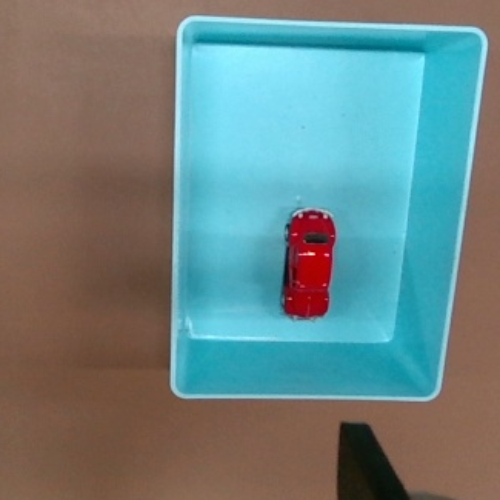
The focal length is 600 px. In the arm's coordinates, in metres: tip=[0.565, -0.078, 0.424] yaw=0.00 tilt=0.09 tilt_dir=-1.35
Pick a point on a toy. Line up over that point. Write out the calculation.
Toy: pixel (308, 234)
Spot straight below the gripper: (183, 196)
Offset right in the picture: about 0.117 m
Offset up in the picture: about -0.036 m
Picture right, in the arm's axes = (cos(yaw), sin(yaw)) = (cos(0.00), sin(0.00)) = (1.000, 0.000)
Picture up, in the arm's axes = (-sin(yaw), cos(yaw)) = (0.000, 1.000)
Move = offset right * picture right + offset up * picture up = 0.117 * (1.000, 0.000) + (-0.036) * (0.000, 1.000) = (0.117, -0.036) m
Goal = tip + move = (0.565, -0.078) + (0.117, -0.036) = (0.682, -0.114) m
Length of the move = sqrt(0.117^2 + (-0.036)^2) = 0.122 m
Already lined up (within 0.02 m)? 0.122 >= 0.02, so no
